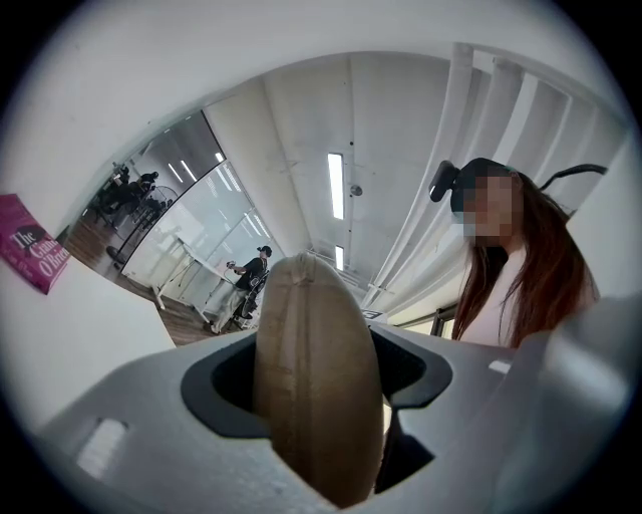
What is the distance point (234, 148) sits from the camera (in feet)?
6.94

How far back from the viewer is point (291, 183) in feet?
11.69

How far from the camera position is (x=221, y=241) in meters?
2.73

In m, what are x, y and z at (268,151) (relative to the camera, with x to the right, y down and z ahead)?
(-1.048, -2.129, 2.653)

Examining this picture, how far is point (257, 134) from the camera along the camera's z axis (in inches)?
89.89

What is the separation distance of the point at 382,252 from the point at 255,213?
3.25m

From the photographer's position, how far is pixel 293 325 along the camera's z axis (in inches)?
2.68

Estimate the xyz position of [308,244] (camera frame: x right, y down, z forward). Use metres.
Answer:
(-0.410, -0.390, 5.471)

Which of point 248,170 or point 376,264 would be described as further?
point 376,264

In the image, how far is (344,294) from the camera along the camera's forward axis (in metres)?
0.08

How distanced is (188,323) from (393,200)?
401.3 cm

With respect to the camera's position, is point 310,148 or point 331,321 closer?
point 331,321

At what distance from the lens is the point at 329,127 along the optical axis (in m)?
2.05

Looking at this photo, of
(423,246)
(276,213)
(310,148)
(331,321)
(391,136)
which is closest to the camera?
(331,321)

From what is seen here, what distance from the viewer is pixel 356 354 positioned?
0.07 meters

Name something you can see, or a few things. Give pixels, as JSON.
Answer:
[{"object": "tan glasses case", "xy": [311, 330]}]

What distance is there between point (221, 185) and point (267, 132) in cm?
138.1

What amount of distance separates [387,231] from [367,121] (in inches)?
85.15
